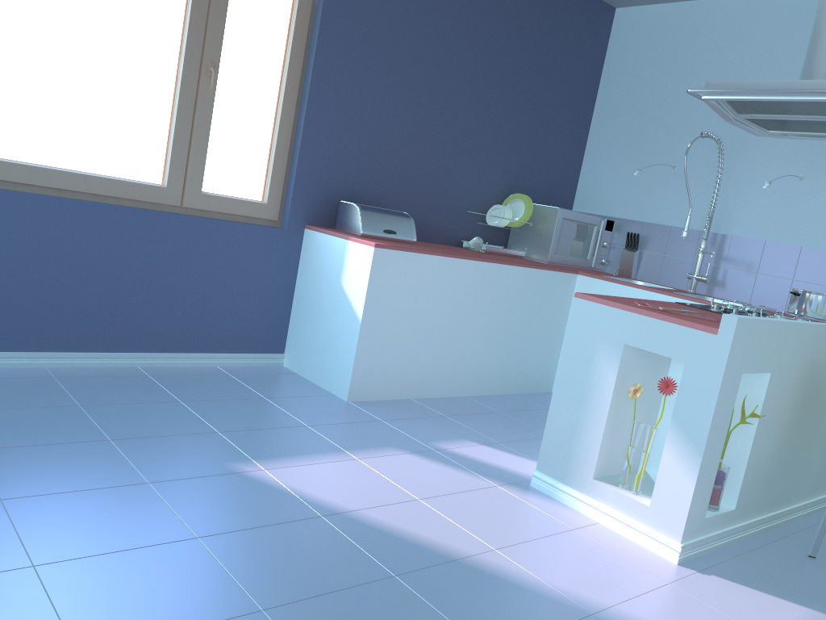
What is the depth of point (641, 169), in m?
4.33
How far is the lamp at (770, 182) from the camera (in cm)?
377.8
